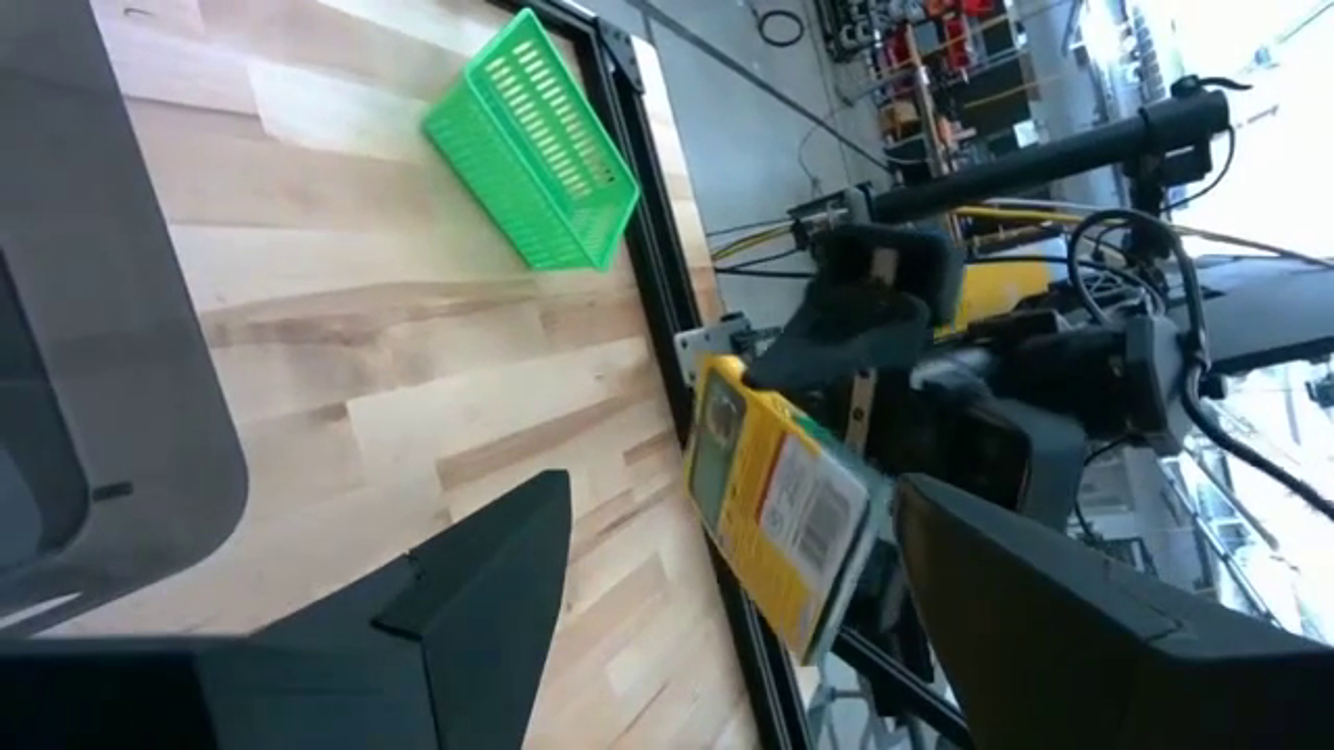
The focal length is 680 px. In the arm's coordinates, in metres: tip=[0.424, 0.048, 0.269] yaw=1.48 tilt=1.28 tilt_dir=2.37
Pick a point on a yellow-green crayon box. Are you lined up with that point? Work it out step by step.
Yellow-green crayon box: at (788, 496)
Going straight down, the gripper lands at: (120, 591)
Error right in the picture: about 0.114 m
Error up in the picture: about 0.038 m
Picture right, in the arm's axes = (cos(yaw), sin(yaw)) = (cos(1.48), sin(1.48)) = (0.091, 0.996)
Picture up, in the arm's axes = (-sin(yaw), cos(yaw)) = (-0.996, 0.091)
Move = error right * picture right + error up * picture up = 0.114 * (0.091, 0.996) + 0.038 * (-0.996, 0.091) = (-0.027, 0.117) m
Goal = tip + move = (0.424, 0.048) + (-0.027, 0.117) = (0.397, 0.165) m
Length of the move = sqrt((-0.027)^2 + 0.117^2) = 0.120 m
Lined up (within 0.02 m)? 0.120 >= 0.02, so no
